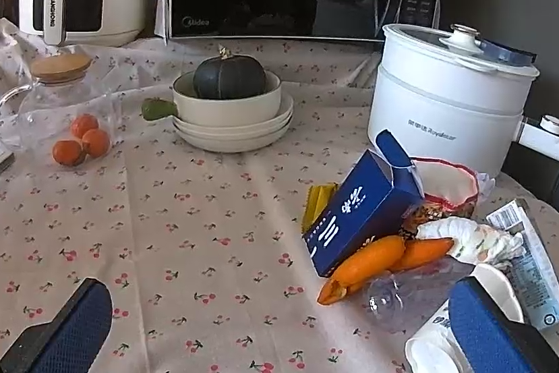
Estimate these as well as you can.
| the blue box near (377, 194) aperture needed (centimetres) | 6.0 |
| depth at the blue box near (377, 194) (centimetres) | 31.4 |
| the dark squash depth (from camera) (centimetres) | 55.1 |
